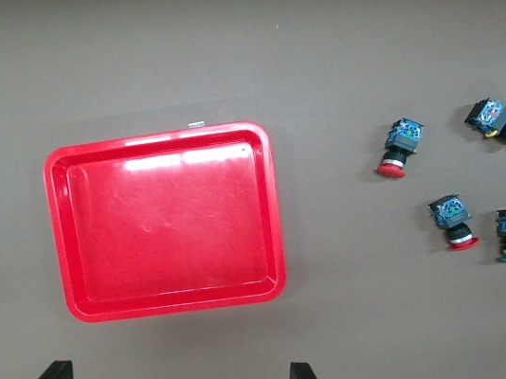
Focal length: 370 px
(1) How wide does the red tray seen at <62, 238> measure in centimetres? A rough figure will do.
Solution: about 33 cm
(2) camera to the red tray seen at <62, 238> distance pls
Give it in centimetres. A rough figure will do.
Solution: about 54 cm
